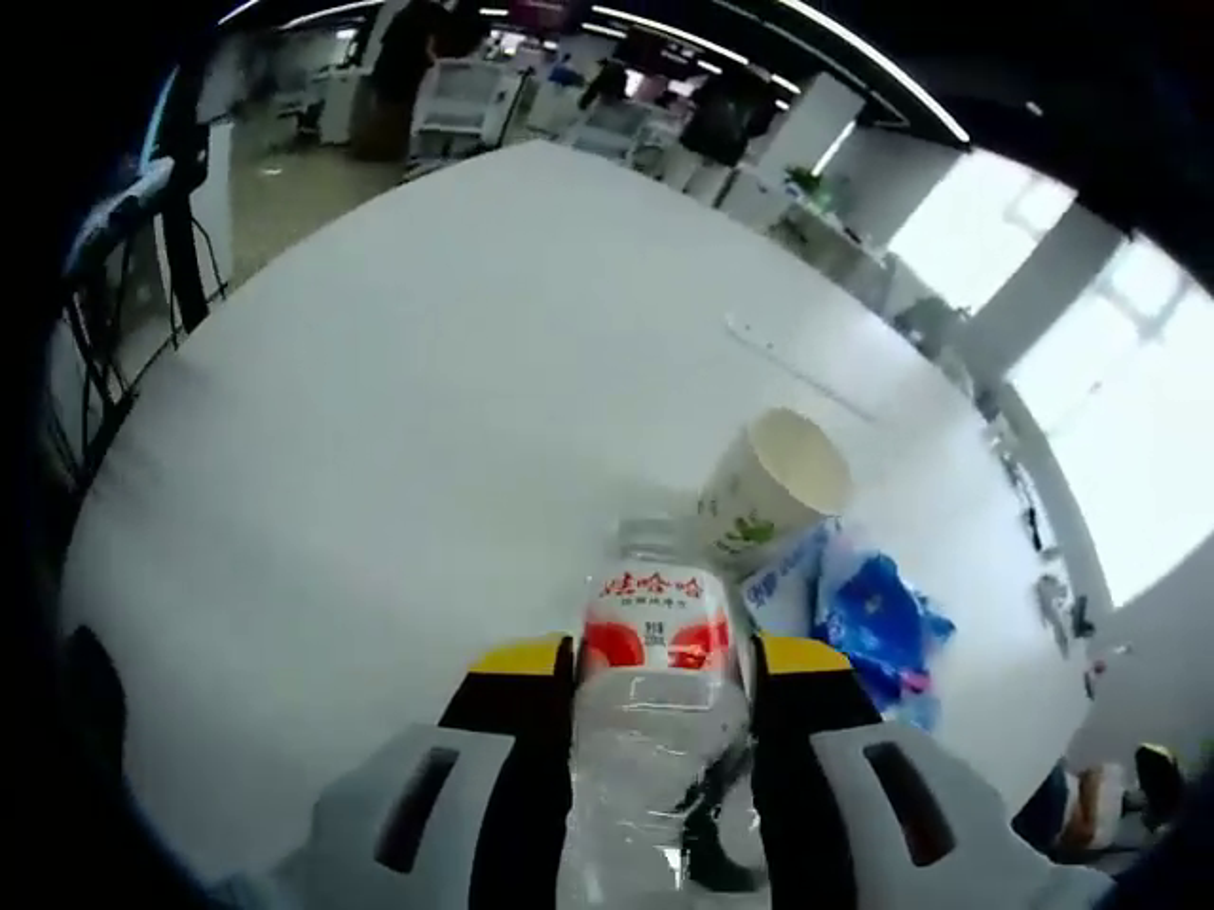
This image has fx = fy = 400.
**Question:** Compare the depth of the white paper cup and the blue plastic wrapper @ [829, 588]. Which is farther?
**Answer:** the blue plastic wrapper

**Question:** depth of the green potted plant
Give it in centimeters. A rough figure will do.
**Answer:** 252 cm

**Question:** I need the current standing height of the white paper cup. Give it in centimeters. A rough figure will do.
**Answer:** 8 cm

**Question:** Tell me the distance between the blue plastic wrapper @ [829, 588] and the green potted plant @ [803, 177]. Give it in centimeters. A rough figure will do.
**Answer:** 358 cm

